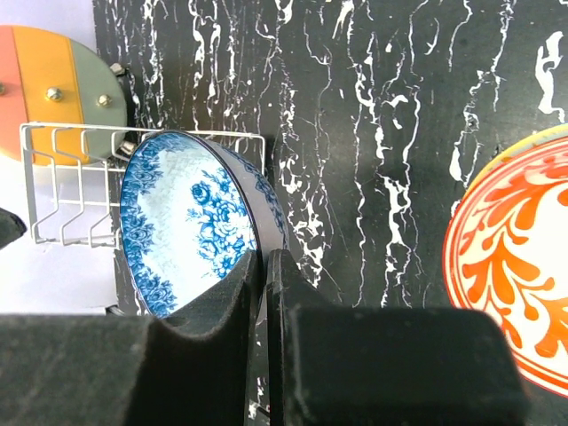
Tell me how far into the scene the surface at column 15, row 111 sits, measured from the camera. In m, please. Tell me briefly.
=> About 0.522 meters from the camera.
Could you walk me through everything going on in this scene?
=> A dark gripper is holding a white dish with blue floral decoration at a white wire rack, over a black surface with white marble-like veins. On the right is a plate with an orange-red leafy pattern, with a yellow rim showing behind it. At the upper left is a rounded object with orange, yellow and green sections and metal fasteners.
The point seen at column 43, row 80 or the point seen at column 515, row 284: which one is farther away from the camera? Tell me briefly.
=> The point seen at column 43, row 80 is deeper.
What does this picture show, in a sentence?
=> A dark gripper holds a blue-and-white floral dish at a white wire rack on a black marbled surface, with an orange-patterned plate off to the right.
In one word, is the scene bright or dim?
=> Bright
